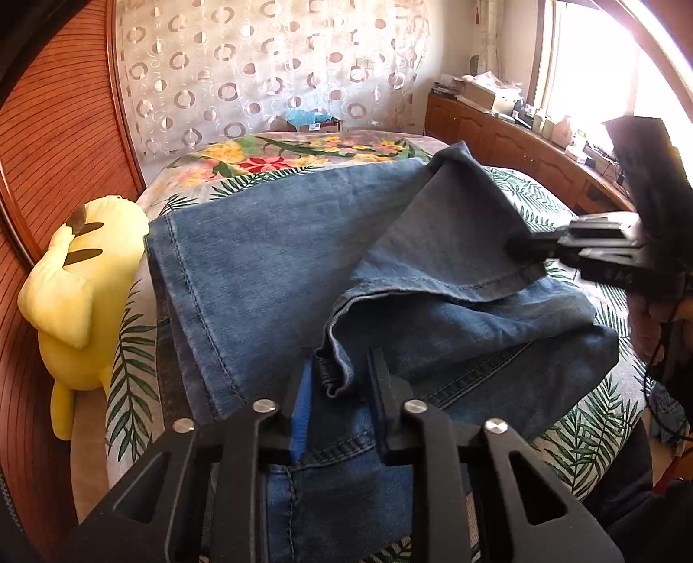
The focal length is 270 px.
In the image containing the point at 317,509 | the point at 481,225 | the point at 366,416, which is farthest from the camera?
the point at 481,225

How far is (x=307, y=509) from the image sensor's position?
7.9 centimetres

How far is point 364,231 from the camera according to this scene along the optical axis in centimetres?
16.6

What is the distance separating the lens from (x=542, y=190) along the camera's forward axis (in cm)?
37.8

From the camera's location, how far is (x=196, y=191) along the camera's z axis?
0.299 m

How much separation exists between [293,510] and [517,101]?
82.84 inches

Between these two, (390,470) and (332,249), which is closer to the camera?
(390,470)

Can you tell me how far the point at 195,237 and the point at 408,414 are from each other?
134 mm

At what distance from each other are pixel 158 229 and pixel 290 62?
188.1 centimetres

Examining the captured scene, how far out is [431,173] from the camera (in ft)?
0.657

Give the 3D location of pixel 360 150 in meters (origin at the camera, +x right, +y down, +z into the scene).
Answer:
(0.088, -0.612, 1.060)

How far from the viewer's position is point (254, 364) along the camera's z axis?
0.117 metres

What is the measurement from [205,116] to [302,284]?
190.4cm

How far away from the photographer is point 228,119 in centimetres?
143.4

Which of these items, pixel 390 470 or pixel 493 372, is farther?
pixel 493 372

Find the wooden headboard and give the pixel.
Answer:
(52,130)

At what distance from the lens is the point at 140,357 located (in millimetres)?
146

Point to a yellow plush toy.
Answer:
(82,277)

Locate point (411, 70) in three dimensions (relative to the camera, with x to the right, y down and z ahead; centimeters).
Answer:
(53.0, -163.4, 143.3)

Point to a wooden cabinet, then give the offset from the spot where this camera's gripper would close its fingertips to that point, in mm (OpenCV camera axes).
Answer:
[498,143], offset (965, -937, 1113)
